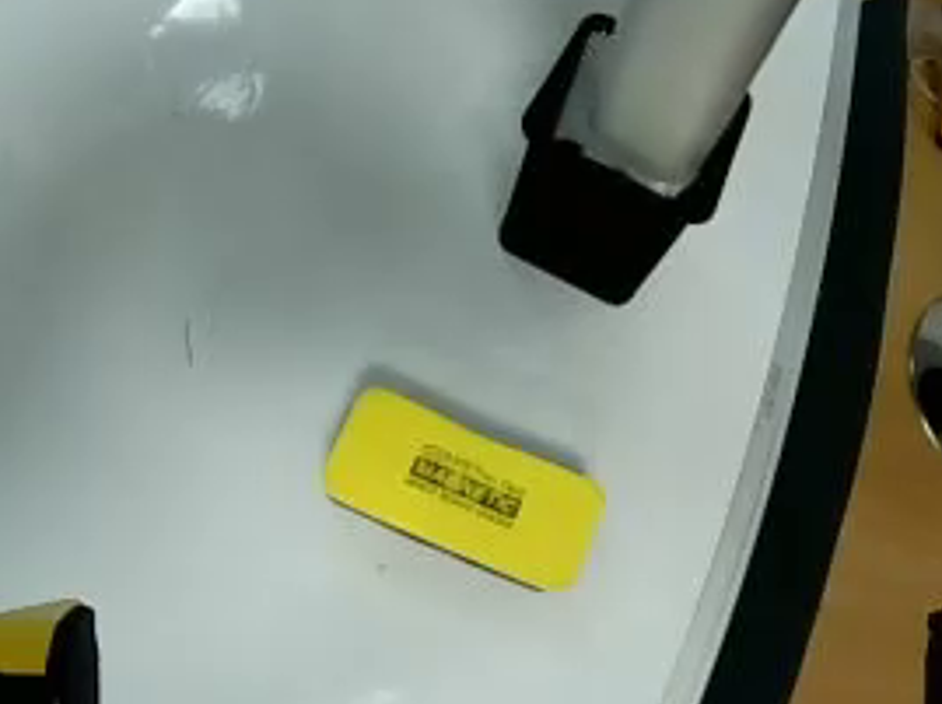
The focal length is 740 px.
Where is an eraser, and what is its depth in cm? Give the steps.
Pixel: (463, 481)
Edges: (339, 432), (590, 547)
Span in pixels = √((590 - 339)² + (547 - 432)²) = 276 px
Real span ≈ 11.0 cm
Distance = focal length · real span / span in pixels = 740 · 11.0 / 276 = 29.5 cm
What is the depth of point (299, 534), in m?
0.29
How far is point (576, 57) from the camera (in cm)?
28.9
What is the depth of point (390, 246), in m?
0.35
